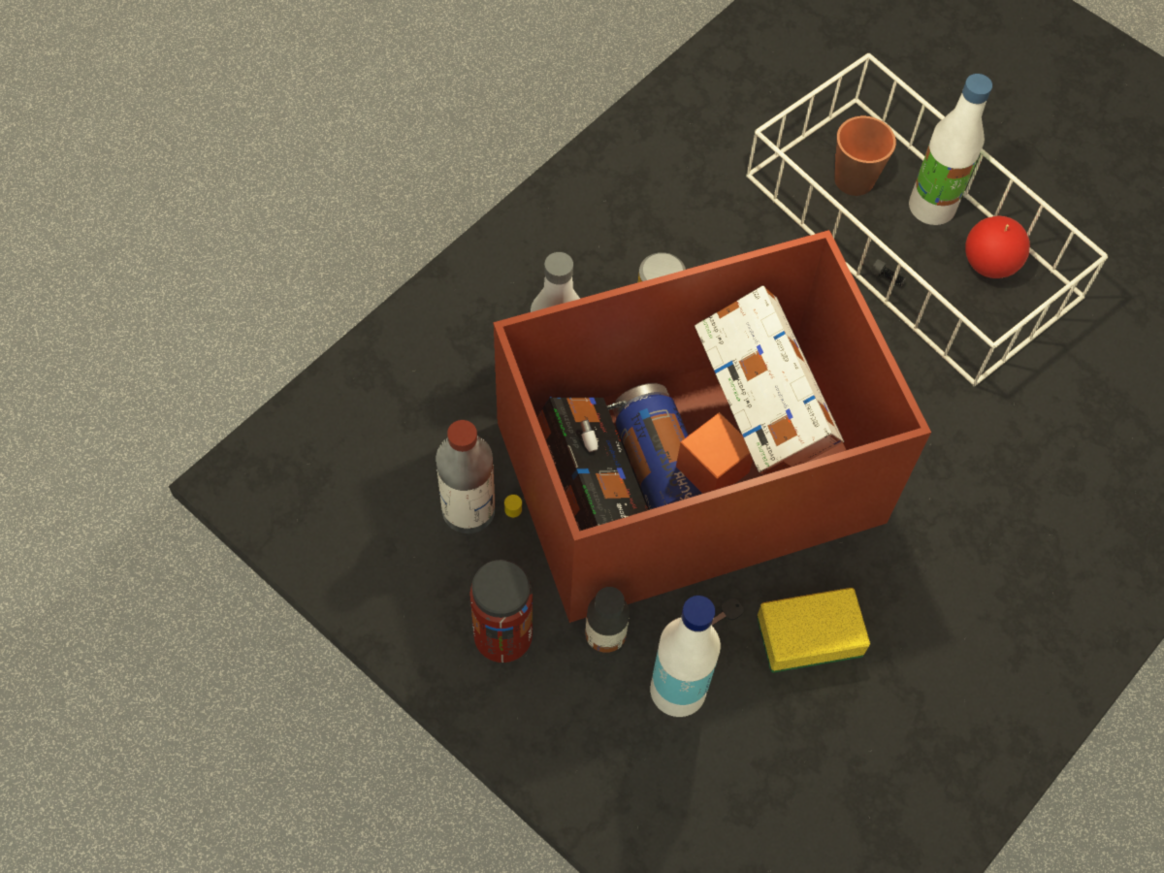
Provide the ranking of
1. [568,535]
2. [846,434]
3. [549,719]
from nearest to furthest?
1. [568,535]
2. [549,719]
3. [846,434]

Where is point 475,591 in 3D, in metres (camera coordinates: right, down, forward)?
(-0.106, 0.154, 1.543)

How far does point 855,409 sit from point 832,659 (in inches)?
10.98

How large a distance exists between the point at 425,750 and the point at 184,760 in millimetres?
388

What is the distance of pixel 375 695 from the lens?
2561mm

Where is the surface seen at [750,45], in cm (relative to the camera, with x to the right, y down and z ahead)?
(22.6, -52.6, 207.6)

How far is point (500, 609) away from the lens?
1.53 meters

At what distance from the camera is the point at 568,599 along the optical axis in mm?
1640

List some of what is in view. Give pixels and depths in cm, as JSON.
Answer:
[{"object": "bottle", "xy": [686, 660], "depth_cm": 150.3}, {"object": "bolt", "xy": [886, 272], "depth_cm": 189.5}]

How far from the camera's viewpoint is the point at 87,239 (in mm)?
2967

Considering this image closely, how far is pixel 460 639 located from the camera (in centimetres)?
167.2

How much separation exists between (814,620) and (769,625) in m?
0.05

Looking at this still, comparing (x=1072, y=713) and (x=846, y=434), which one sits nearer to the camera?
(x=1072, y=713)

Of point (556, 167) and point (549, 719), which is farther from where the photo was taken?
point (556, 167)

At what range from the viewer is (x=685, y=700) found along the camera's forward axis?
1.59m

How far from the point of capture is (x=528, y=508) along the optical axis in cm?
174.7

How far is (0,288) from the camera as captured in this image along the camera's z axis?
9.543ft

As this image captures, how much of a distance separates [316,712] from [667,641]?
3.880 feet
